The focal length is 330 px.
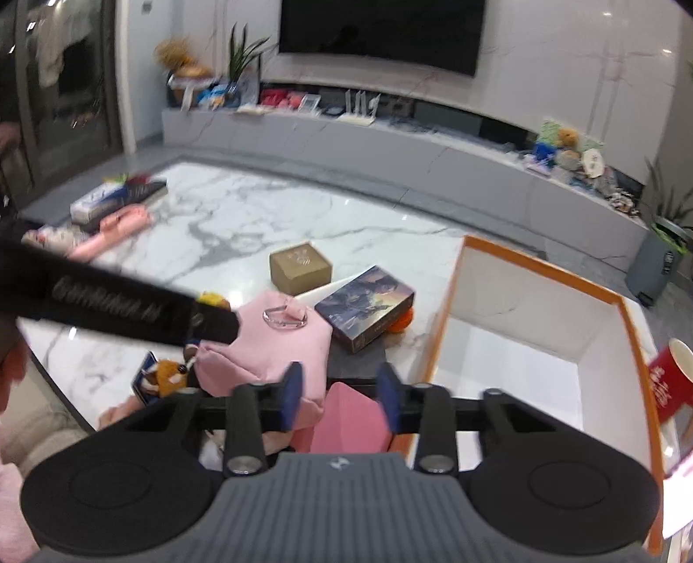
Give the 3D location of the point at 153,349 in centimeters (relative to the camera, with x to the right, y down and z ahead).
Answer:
(-21.5, 7.4, 31.3)

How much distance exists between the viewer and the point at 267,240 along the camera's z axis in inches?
19.58

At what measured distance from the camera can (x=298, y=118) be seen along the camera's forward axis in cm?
175.6

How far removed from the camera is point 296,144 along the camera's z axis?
6.095ft

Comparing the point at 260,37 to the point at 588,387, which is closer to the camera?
the point at 588,387

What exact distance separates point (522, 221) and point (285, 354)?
5.568 feet

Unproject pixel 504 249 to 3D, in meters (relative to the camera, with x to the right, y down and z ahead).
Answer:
(0.170, -0.036, 0.322)

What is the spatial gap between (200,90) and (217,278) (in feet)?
7.398

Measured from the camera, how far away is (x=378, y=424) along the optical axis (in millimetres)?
254

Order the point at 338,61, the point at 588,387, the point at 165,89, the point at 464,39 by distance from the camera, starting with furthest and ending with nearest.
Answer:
the point at 165,89 → the point at 338,61 → the point at 464,39 → the point at 588,387

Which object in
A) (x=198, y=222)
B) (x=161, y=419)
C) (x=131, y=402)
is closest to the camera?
(x=161, y=419)

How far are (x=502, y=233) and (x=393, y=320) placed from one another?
139.6 cm

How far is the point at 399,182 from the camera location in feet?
5.733

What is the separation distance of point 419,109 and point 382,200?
26.51 inches

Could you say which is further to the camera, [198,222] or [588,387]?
[198,222]

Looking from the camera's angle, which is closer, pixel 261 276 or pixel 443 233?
pixel 261 276

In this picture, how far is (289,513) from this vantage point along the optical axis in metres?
0.041

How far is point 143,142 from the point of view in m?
2.228

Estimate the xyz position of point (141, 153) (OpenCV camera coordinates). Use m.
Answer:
(-1.656, -1.051, 2.121)

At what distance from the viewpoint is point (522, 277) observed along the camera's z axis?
1.077 feet

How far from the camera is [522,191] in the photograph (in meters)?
1.462

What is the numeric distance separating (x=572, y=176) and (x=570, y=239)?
0.344 m

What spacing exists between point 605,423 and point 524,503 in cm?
32.0
